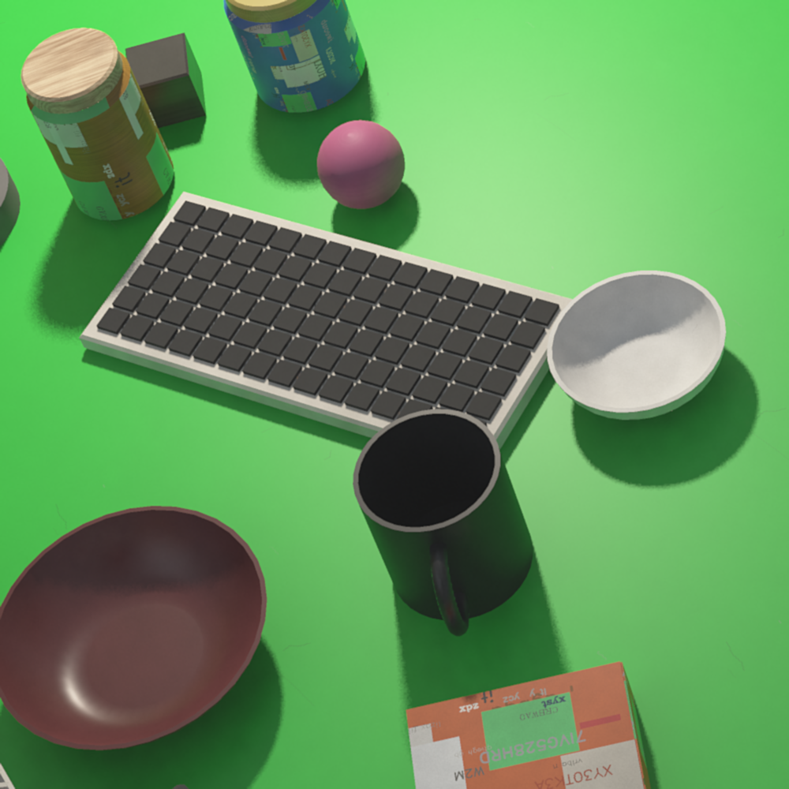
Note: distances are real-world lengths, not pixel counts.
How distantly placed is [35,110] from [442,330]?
12.15 inches

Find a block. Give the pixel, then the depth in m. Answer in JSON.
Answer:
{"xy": [169, 79], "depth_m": 1.951}

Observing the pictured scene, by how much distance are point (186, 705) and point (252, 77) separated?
0.481m

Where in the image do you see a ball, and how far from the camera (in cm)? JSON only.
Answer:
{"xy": [360, 164], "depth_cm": 184.9}

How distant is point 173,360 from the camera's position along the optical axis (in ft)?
6.009

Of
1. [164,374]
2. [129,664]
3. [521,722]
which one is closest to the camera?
[521,722]

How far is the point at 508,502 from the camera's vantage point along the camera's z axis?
163.7 centimetres

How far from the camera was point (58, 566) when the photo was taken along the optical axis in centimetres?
173.4

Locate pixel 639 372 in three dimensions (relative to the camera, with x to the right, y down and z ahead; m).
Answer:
(0.147, -0.013, 1.748)

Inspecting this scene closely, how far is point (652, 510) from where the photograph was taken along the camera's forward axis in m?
1.687

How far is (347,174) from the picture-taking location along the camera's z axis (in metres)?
1.851

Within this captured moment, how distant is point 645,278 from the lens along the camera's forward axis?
1758mm

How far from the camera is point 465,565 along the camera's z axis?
163.4 centimetres

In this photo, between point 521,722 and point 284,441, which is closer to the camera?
point 521,722

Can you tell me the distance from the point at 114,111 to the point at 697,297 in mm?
401

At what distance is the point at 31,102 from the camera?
1.879 metres

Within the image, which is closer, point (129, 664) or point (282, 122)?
point (129, 664)

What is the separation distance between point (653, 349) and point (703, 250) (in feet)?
0.273

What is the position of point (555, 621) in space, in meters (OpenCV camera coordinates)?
(0.092, 0.129, 1.656)
